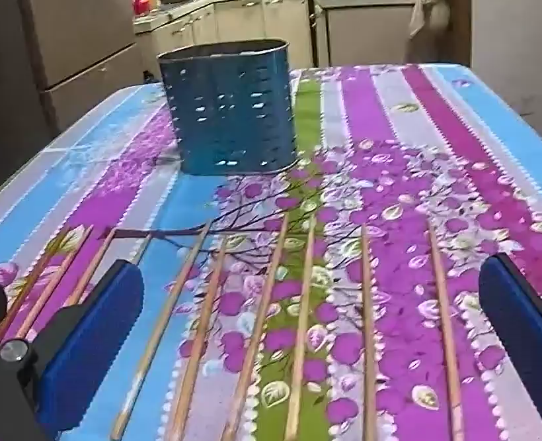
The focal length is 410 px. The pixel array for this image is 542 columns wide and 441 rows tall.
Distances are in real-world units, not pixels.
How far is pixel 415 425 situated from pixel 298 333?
102 mm

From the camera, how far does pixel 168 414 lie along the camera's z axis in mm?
234

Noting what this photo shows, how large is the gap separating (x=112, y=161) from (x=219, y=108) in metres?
0.212

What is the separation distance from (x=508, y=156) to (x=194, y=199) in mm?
368

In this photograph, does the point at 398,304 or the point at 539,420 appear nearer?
the point at 539,420

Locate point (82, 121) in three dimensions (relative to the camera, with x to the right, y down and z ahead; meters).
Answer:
(-0.375, -0.178, 0.719)

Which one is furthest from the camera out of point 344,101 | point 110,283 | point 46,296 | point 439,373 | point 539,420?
point 344,101

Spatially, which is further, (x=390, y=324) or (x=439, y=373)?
(x=390, y=324)

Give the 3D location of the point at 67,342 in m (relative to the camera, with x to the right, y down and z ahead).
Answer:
(-0.046, 0.029, 0.080)

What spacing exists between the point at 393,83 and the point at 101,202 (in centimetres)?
52.1

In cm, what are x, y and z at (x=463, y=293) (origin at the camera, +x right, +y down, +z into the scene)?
(14.2, 5.9, 27.7)

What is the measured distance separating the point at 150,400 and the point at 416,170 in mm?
349

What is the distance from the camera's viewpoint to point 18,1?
774 millimetres

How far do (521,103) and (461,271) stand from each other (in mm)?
1639

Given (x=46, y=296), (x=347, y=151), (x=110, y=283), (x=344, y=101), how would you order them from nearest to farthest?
1. (x=110, y=283)
2. (x=46, y=296)
3. (x=347, y=151)
4. (x=344, y=101)

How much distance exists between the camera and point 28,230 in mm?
424

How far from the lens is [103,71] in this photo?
113.7 cm

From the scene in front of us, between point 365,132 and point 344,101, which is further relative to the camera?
point 344,101

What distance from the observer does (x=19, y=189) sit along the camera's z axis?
0.512 metres

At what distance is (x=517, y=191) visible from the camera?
1.192 ft

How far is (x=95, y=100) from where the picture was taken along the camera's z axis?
1113 millimetres

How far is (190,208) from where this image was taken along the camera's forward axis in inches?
16.68

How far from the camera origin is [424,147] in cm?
46.5
